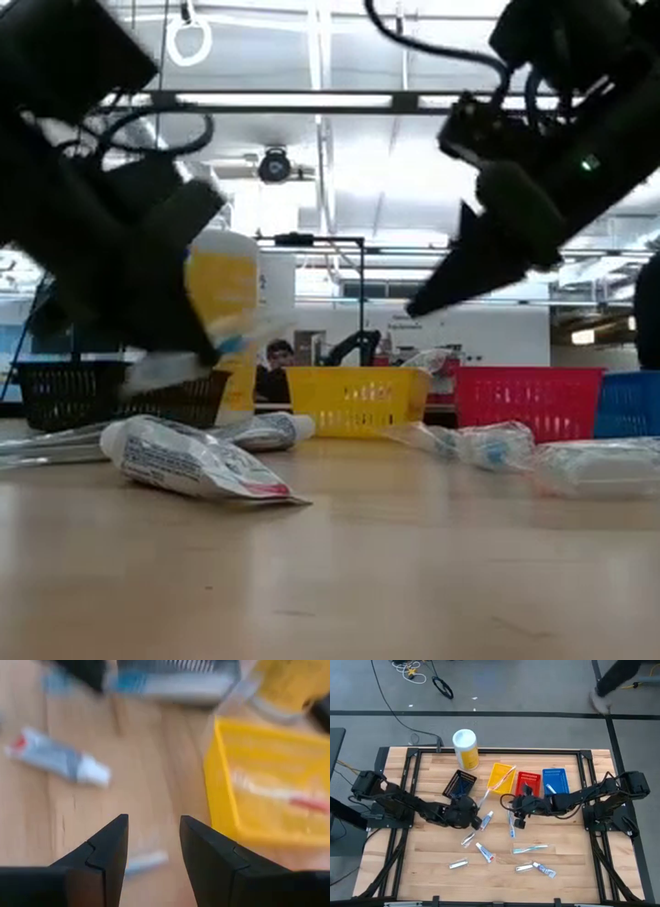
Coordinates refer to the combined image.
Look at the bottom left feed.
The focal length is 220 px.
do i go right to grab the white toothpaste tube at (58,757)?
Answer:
no
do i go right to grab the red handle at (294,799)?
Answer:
yes
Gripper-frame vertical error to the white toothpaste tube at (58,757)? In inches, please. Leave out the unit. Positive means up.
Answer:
+0.3
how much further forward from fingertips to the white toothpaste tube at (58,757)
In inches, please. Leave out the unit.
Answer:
4.0
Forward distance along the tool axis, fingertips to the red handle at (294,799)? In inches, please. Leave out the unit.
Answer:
3.5
